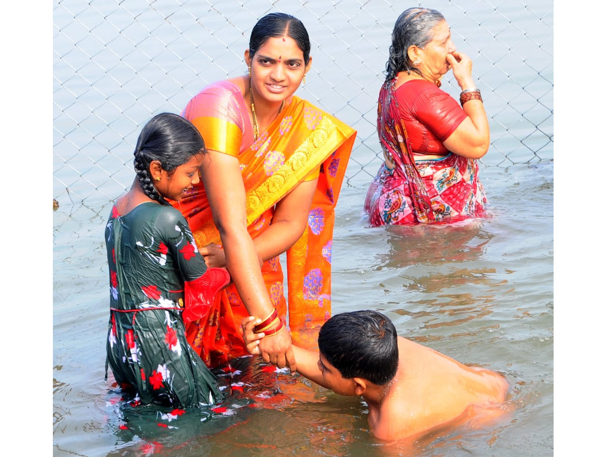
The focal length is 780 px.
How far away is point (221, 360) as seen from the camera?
13.4 feet

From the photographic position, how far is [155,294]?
343 centimetres

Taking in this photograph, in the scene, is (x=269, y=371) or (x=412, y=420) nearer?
(x=412, y=420)

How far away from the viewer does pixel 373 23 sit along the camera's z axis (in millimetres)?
10680

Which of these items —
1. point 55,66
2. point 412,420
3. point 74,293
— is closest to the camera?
point 412,420

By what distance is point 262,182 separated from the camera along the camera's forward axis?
13.1 feet

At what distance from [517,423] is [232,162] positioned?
172 cm

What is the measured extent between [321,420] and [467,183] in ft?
9.60

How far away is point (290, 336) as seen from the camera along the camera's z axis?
3.60m

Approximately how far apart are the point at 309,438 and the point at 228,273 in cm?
83

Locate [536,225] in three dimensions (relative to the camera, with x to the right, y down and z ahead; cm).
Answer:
(179, -3, 603)

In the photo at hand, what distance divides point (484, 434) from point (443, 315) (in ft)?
4.34

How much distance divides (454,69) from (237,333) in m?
2.73

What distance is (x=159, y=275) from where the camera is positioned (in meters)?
3.42

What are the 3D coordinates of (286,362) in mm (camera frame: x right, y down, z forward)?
(-82, 611, 3545)

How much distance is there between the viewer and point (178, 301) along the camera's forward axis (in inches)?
138

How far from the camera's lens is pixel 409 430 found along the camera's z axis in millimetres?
3268

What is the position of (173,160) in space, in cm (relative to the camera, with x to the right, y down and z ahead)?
(-56, -29, 330)

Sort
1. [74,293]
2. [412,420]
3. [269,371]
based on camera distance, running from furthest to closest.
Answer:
[74,293] > [269,371] > [412,420]

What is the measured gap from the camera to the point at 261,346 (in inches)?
139

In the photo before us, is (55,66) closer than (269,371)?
No

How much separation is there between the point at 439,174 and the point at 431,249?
2.03 feet

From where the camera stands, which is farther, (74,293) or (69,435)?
(74,293)
